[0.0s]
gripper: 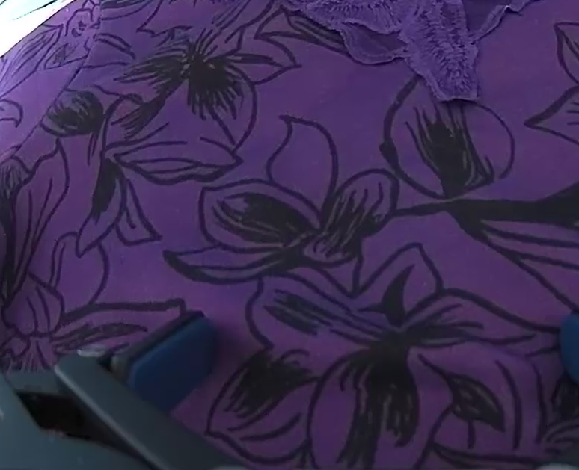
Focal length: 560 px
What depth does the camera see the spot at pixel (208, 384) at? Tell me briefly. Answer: About 0.154 m from the camera.
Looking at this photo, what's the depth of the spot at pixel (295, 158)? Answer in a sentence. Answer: That's 0.201 m.
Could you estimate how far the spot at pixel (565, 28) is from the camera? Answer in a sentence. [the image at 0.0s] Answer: Its depth is about 0.204 m.
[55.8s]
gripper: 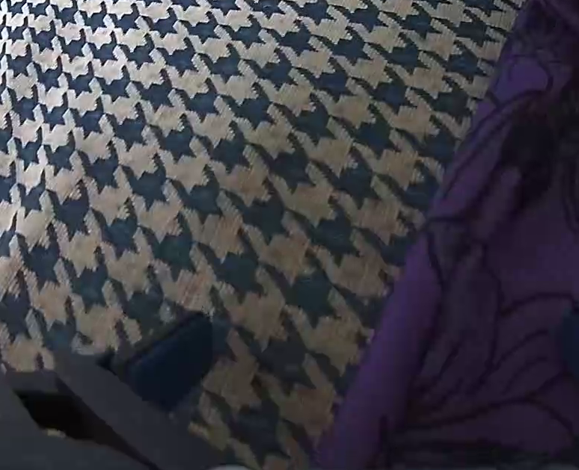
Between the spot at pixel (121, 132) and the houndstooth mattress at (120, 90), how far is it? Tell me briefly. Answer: Roughly 0.028 m in a straight line.
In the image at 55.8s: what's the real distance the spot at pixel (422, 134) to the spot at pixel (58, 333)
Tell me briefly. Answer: 0.144 m or so.
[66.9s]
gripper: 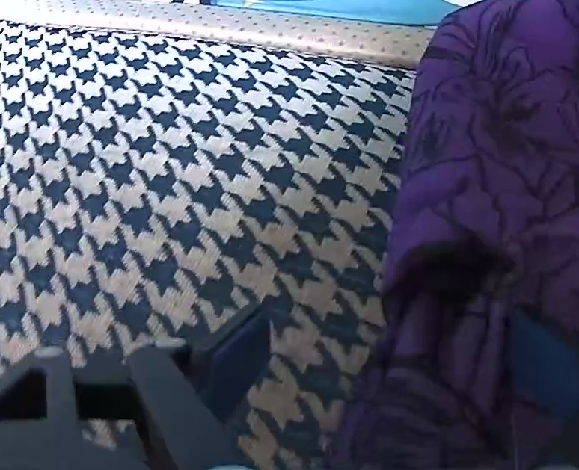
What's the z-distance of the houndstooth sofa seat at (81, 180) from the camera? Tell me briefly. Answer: Around 0.253 m.
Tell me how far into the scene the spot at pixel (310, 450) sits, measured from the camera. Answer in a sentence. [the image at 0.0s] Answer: I'd estimate 0.135 m.
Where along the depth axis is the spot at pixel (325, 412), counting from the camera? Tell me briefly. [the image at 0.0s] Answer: Maybe 0.141 m.
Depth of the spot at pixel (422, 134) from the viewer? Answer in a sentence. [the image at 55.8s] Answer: The camera is 0.193 m from the spot at pixel (422, 134).
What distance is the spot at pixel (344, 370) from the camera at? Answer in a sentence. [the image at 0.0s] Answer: I'd estimate 0.147 m.
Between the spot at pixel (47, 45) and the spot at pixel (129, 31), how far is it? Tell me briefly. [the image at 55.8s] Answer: Roughly 0.052 m.
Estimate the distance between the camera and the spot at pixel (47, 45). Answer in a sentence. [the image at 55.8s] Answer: I'd say 0.270 m.
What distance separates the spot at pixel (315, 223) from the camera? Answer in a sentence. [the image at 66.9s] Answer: Its depth is about 0.228 m.
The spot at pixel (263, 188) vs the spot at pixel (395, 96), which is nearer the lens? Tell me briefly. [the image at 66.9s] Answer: Going with the spot at pixel (263, 188).
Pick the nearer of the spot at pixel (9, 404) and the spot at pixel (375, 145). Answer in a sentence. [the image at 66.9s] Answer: That's the spot at pixel (9, 404).
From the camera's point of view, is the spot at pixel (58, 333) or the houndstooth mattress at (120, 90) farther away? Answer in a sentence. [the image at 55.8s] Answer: That would be the houndstooth mattress at (120, 90).
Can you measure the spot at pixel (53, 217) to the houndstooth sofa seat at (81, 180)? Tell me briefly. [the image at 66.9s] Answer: Straight line: 0.025 m.
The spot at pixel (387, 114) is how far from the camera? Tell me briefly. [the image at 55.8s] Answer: Maybe 0.201 m.
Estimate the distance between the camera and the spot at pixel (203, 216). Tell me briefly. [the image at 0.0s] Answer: Roughly 0.194 m from the viewpoint.
